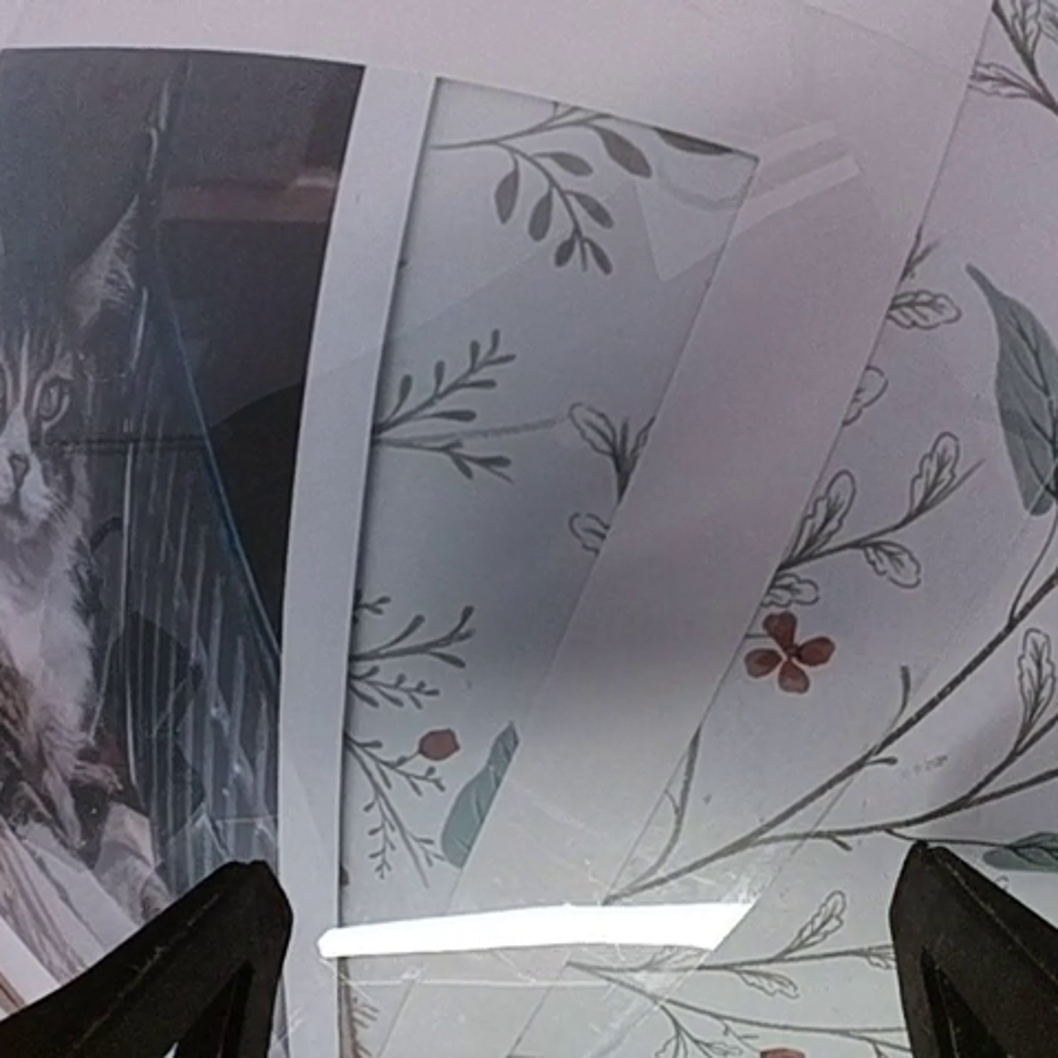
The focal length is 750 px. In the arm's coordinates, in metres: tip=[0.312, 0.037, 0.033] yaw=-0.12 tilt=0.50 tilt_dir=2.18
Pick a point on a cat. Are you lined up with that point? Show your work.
Cat: pixel (20, 472)
Where the gripper would land: (633, 835)
Gap right in the image: about -0.167 m
Gap up in the image: about 0.065 m
Image right, in the arm's axes = (cos(yaw), sin(yaw)) = (cos(-0.12), sin(-0.12)) = (0.993, -0.120)
Image up, in the arm's axes = (-sin(yaw), cos(yaw)) = (0.120, 0.993)
Move = gap right * image right + gap up * image up = -0.167 * (0.993, -0.120) + 0.065 * (0.120, 0.993) = (-0.158, 0.085) m
New position = tip + move = (0.312, 0.037) + (-0.158, 0.085) = (0.154, 0.122) m
Distance to move = sqrt((-0.158)^2 + 0.085^2) = 0.179 m
Lined up (within 0.02 m)? 0.179 >= 0.02, so no
